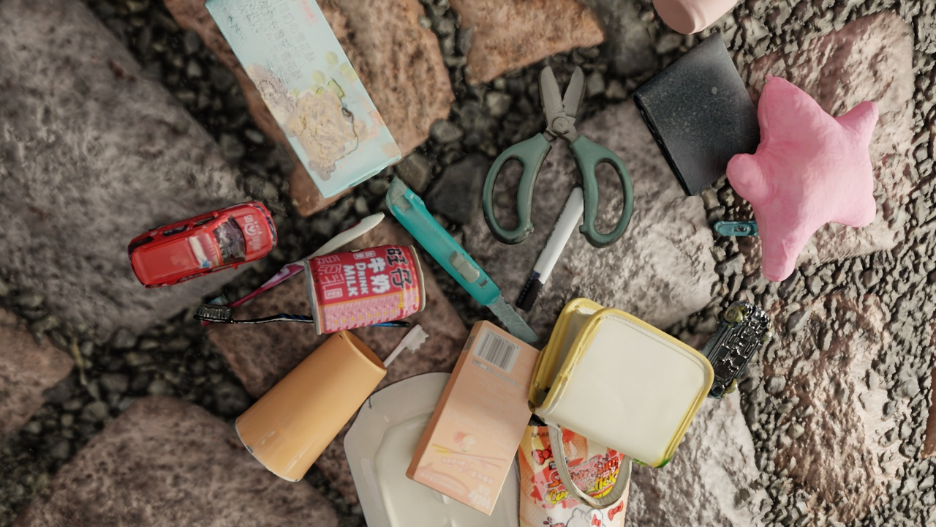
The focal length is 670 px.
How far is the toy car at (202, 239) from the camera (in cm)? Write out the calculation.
Opposite edges: (130, 265), (275, 226)
True span: about 12.5 cm
Apparent span = sqrt((275 - 130)^2 + (265 - 226)^2) = 150 px
Distance = focal length * true span / apparent span = 670 * 12.5 / 150 = 55.8 cm
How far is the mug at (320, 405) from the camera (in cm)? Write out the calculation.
Opposite edges: (365, 344), (258, 461)
True span: about 14.1 cm
Apparent span = sqrt((365 - 258)^2 + (461 - 344)^2) = 159 px
Distance = focal length * true span / apparent span = 670 * 14.1 / 159 = 59.4 cm
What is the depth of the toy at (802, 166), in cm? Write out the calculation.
Opposite edges: (779, 76), (779, 281)
True span: about 18.9 cm
Apparent span = 281 - 76 = 205 px
Distance = focal length * true span / apparent span = 670 * 18.9 / 205 = 61.8 cm
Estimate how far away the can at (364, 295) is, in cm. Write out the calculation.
Opposite edges: (308, 297), (423, 274)
True span: about 10.1 cm
Apparent span = sqrt((423 - 308)^2 + (297 - 274)^2) = 117 px
Distance = focal length * true span / apparent span = 670 * 10.1 / 117 = 57.8 cm
